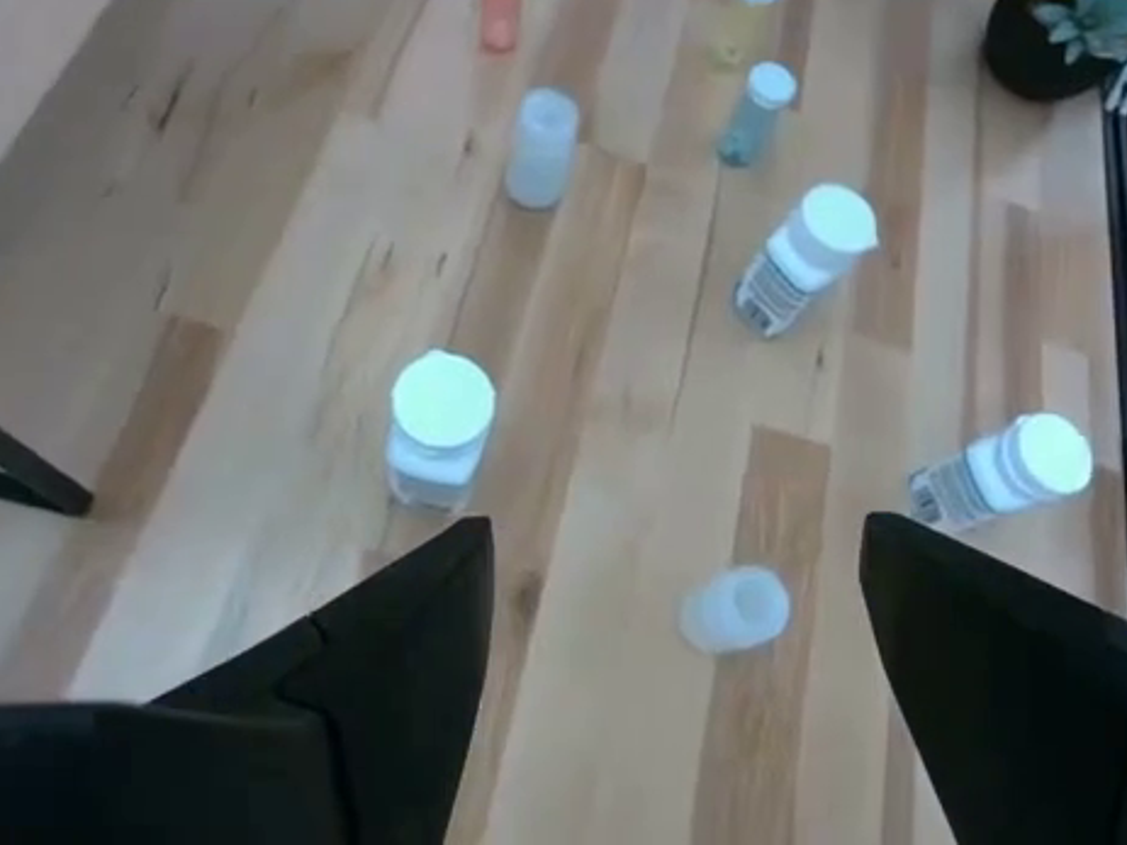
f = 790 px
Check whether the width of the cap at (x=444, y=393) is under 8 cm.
yes
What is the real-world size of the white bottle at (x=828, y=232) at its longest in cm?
8.7
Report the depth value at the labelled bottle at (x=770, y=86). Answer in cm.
43.2
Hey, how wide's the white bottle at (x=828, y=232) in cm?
3.7
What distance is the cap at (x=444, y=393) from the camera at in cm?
30.1
